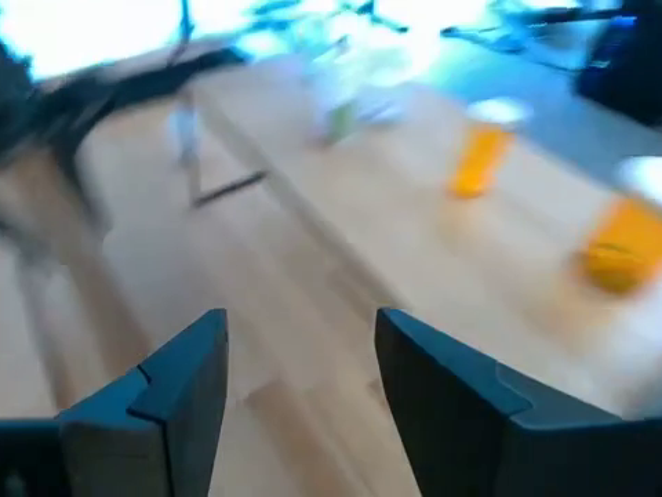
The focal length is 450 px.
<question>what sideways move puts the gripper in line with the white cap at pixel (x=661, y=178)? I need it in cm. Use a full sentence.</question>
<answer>The side offset from the fingertips to the white cap at pixel (x=661, y=178) works out to 18.4 centimeters to the right.</answer>
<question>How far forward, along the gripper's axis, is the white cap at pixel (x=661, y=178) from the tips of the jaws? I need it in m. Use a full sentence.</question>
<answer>Along the gripper's pointing direction, the white cap at pixel (x=661, y=178) lies ahead of the fingertips by 0.121 meters.</answer>
